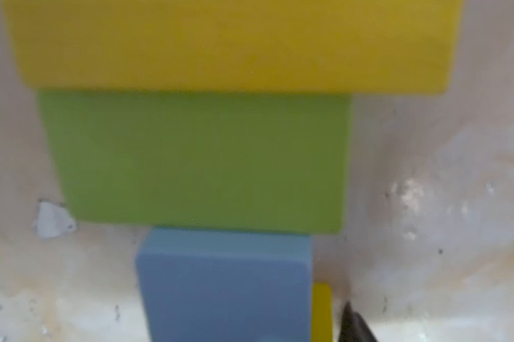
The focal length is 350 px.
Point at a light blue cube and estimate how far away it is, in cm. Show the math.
Position in the image: (224, 283)
Endpoints: (143, 305), (310, 313)
Apparent size = √((310 − 143)² + (313 − 305)²) = 167 px
Real size ≈ 3.1 cm
Depth = focal length × real size ÷ apparent size = 350 × 3.1 ÷ 167 = 6.5 cm
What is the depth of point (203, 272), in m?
0.060
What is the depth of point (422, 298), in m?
0.096
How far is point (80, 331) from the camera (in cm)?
11.0
